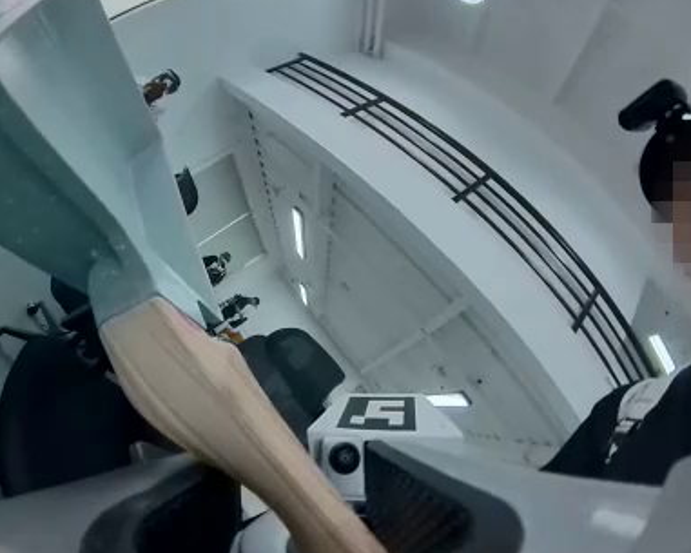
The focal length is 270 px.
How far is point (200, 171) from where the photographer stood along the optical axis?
150.78 inches

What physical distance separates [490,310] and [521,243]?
2.568 ft

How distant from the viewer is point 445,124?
9.658ft

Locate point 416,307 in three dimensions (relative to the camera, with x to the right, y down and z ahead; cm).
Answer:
(84.6, 35.9, 326.4)

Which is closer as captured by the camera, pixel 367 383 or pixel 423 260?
pixel 423 260

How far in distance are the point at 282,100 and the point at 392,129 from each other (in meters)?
1.275

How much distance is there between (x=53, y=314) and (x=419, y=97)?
4.179 m

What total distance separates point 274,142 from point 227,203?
5.802ft

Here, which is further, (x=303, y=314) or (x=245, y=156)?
(x=303, y=314)

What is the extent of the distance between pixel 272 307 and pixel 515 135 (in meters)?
5.475

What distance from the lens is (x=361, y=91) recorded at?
3.148 metres

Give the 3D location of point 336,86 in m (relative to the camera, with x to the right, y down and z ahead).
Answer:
(-0.038, -2.443, 3.189)

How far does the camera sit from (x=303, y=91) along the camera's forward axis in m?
3.043

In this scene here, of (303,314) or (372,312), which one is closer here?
(372,312)

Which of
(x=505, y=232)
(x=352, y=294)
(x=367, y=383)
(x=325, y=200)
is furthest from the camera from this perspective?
(x=367, y=383)

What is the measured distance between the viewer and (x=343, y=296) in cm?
488.0

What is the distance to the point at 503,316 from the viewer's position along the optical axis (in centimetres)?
197.0

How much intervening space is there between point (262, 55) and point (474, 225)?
345.9 centimetres

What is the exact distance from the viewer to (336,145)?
2.554 meters

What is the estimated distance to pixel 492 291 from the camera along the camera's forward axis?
202.9 cm

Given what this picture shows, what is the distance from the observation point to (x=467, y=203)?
2.490 metres

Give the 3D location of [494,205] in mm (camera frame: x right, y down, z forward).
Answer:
(1410, -674, 2497)

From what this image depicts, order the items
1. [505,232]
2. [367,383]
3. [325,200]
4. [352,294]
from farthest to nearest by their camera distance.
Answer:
[367,383] → [352,294] → [325,200] → [505,232]
